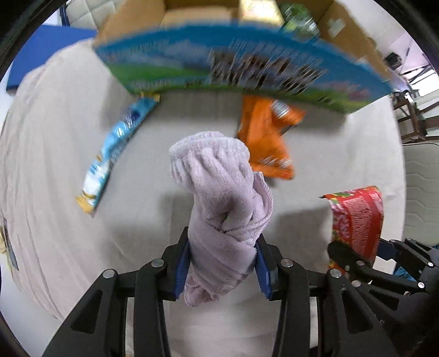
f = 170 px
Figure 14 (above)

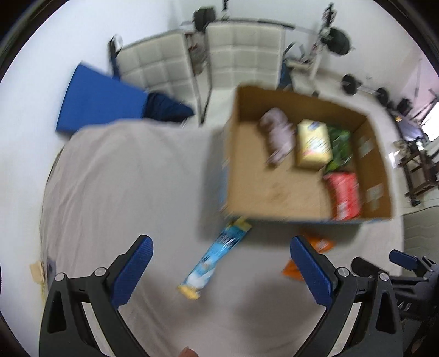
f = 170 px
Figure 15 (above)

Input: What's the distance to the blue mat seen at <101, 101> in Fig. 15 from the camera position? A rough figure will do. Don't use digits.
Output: nineteen inches
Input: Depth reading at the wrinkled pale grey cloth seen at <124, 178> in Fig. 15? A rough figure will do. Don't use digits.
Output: fourteen inches
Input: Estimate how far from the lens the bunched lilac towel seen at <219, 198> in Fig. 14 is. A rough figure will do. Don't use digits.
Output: three inches
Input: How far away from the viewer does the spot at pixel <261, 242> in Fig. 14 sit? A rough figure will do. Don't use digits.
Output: four inches
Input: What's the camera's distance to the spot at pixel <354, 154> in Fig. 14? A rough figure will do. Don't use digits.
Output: seven inches
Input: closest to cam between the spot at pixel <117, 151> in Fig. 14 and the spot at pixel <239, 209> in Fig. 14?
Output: the spot at pixel <239, 209> in Fig. 14
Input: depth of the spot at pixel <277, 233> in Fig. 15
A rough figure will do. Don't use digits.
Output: twelve inches
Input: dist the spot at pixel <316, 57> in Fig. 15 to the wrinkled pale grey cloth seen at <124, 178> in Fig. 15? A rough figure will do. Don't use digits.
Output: seventy-eight inches
